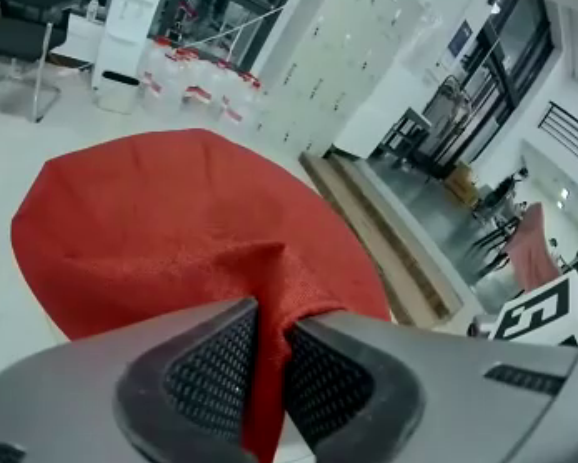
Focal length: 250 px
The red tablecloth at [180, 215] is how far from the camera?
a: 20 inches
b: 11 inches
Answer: b
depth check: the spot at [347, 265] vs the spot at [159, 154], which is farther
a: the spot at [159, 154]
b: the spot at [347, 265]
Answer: b
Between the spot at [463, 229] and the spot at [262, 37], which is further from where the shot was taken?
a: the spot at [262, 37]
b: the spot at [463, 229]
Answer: b
